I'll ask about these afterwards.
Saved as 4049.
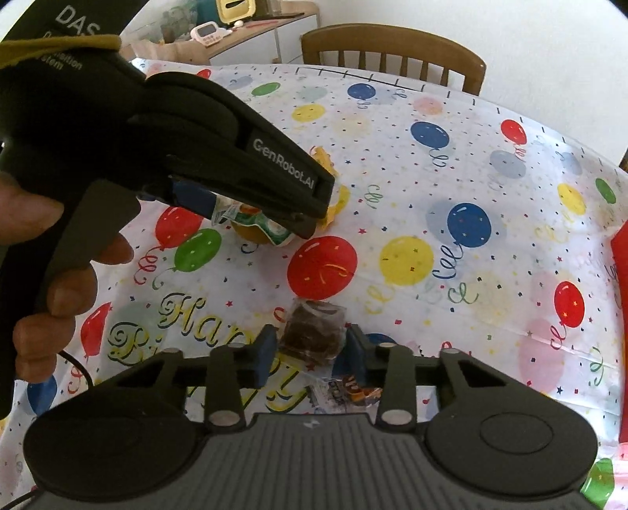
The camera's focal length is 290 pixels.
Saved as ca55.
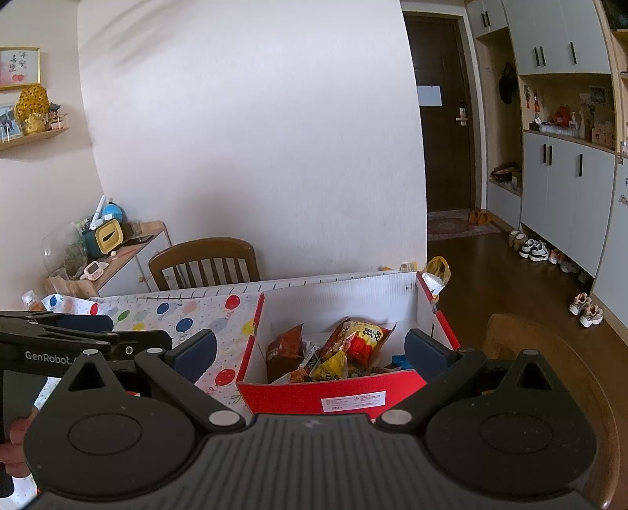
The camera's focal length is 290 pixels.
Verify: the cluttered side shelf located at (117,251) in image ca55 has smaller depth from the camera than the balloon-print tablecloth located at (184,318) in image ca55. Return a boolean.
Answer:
False
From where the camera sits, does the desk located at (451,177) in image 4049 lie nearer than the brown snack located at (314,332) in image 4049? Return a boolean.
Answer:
False
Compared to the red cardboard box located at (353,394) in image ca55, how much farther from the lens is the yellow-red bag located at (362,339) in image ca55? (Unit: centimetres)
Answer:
The difference in camera distance, the yellow-red bag located at (362,339) in image ca55 minus the red cardboard box located at (353,394) in image ca55, is 10.2 cm.
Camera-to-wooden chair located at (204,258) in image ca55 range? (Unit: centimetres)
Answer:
The wooden chair located at (204,258) in image ca55 has a depth from the camera of 104.0 cm.
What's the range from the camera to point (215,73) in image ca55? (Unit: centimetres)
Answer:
The distance between the lens and point (215,73) in image ca55 is 102.6 cm.
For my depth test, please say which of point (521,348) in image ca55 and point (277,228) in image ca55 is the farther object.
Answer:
Of the pair point (521,348) in image ca55 and point (277,228) in image ca55, the one farther out is point (277,228) in image ca55.
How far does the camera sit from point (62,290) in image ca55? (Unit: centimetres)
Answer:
The z-distance from the camera to point (62,290) in image ca55 is 76.1 cm.
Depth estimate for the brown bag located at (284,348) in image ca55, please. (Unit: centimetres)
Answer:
The brown bag located at (284,348) in image ca55 lies at roughly 43.7 cm from the camera.
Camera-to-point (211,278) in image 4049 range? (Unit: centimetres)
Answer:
Point (211,278) in image 4049 is at a depth of 19.7 cm.
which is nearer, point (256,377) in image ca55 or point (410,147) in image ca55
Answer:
Looking at point (256,377) in image ca55 and point (410,147) in image ca55, what sits nearer the lens is point (256,377) in image ca55.
